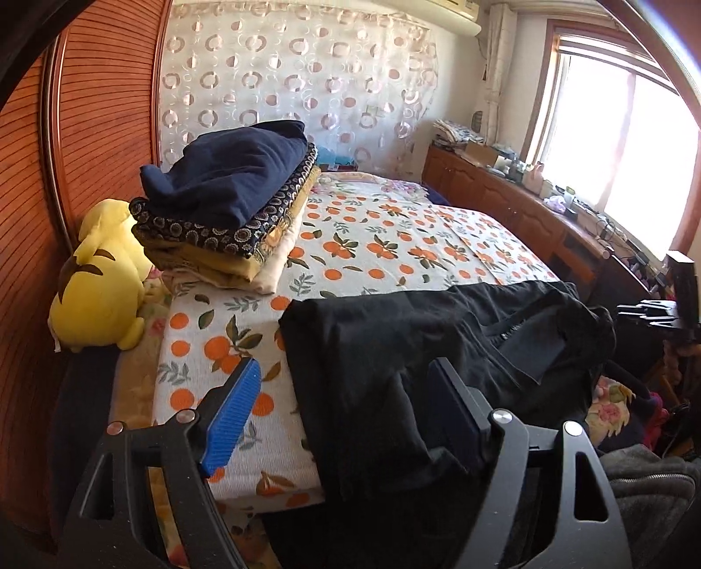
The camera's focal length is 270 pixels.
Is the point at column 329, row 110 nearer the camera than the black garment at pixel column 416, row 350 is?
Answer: no
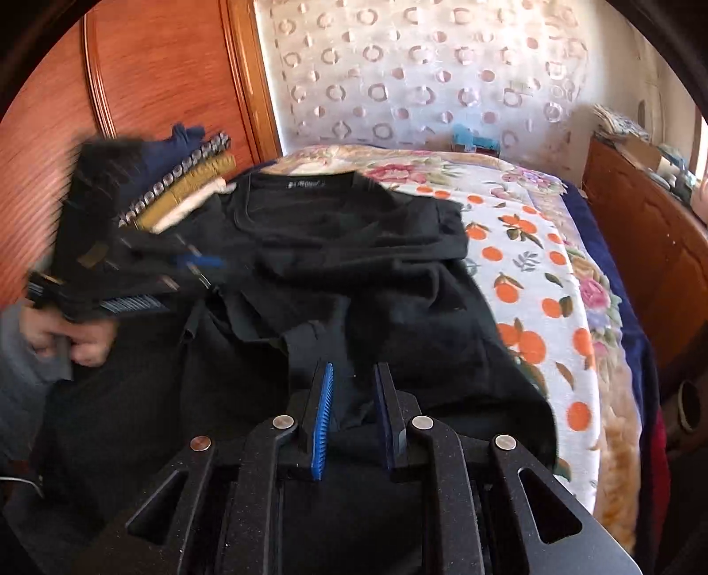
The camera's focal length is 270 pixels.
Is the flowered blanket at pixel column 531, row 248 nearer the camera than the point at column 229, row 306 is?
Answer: no
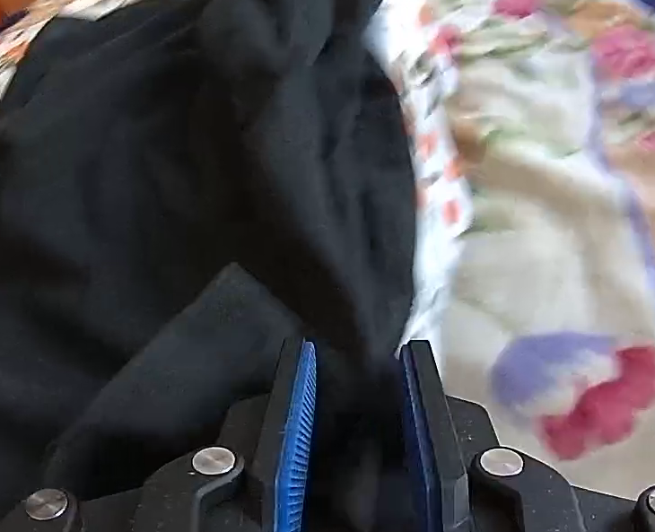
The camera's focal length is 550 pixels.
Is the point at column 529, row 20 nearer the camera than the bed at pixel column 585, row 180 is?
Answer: no
